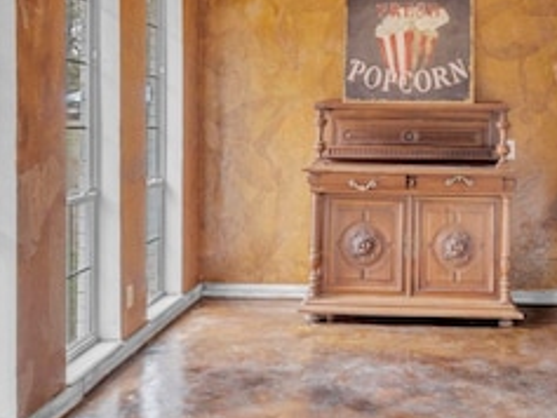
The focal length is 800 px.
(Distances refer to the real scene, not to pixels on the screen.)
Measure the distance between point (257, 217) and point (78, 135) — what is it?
6.83 feet

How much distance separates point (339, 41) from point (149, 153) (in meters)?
1.64

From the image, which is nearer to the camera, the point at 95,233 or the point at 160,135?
the point at 95,233

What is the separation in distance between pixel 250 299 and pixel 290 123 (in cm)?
138

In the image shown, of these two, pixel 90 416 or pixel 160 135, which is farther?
pixel 160 135

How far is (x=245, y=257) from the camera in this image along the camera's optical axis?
6.36m

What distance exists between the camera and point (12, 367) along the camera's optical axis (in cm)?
357

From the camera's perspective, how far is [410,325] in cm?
537

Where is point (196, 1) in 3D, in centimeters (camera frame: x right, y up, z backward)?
(-62, 159, -605)

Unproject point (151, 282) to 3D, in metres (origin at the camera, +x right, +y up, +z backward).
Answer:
(-0.86, -0.50, -5.85)

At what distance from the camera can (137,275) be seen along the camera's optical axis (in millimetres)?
5036

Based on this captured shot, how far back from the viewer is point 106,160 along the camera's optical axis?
466 centimetres

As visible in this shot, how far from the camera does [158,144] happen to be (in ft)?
19.2

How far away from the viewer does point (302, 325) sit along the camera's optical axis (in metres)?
5.51

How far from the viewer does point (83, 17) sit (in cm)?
447

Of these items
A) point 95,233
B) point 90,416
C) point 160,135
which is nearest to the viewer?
point 90,416

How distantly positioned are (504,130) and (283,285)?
6.86 ft

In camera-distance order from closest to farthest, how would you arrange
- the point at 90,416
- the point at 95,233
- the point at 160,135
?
the point at 90,416 < the point at 95,233 < the point at 160,135

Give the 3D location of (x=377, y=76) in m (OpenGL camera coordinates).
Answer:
(0.75, 1.01, -5.91)

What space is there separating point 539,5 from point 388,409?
3365mm

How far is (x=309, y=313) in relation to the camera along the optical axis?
5484mm

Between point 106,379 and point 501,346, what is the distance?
2.28 m
